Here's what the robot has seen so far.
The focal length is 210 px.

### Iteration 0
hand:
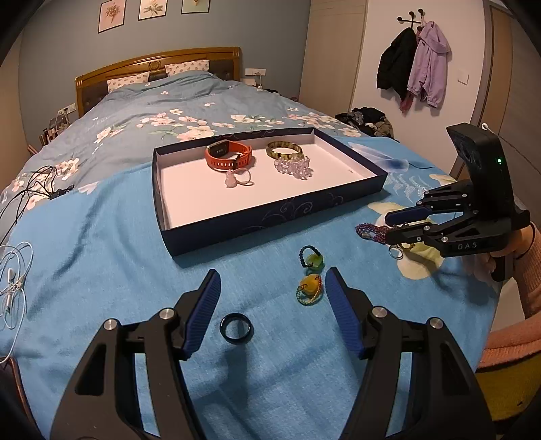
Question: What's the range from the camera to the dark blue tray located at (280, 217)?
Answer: 20.6cm

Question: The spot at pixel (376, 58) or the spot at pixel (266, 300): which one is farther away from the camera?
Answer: the spot at pixel (376, 58)

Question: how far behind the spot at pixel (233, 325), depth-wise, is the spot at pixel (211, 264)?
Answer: 3.8cm

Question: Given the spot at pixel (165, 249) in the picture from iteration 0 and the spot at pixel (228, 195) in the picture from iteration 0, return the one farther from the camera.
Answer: the spot at pixel (228, 195) in the picture from iteration 0


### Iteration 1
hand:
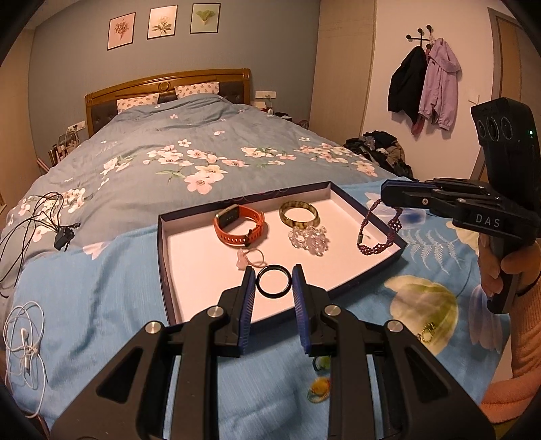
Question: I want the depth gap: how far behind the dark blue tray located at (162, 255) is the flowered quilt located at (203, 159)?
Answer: 42.5cm


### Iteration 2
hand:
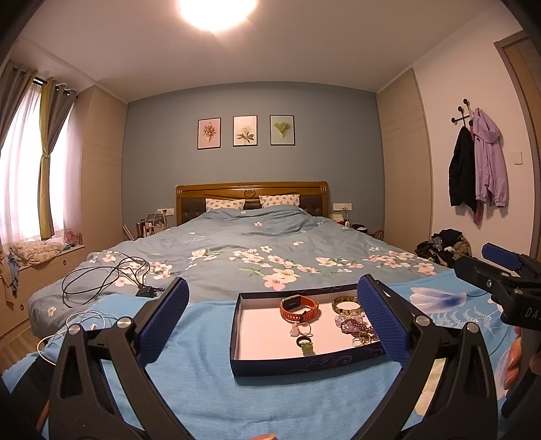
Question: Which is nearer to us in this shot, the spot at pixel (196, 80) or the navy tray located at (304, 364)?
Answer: the navy tray located at (304, 364)

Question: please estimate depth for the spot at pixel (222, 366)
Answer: 21.6cm

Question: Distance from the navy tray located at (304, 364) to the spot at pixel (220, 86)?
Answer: 292.0cm

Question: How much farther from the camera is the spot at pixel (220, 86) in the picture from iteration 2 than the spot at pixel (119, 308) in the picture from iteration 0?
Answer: 216.1cm

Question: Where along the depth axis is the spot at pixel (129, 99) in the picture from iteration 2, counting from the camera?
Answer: 211.6cm

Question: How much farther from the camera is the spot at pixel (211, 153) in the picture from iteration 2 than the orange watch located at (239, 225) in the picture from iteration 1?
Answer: 206.8cm

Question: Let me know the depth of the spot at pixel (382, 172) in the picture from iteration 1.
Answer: 75.6cm

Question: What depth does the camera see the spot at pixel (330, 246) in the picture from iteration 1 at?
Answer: 28.0cm

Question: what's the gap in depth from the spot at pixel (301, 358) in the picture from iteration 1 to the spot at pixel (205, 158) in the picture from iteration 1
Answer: 48.2cm

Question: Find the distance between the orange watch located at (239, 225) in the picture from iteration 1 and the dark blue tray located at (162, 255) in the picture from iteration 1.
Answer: 12.2cm

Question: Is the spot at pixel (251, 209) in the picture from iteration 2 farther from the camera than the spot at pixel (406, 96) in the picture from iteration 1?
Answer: yes

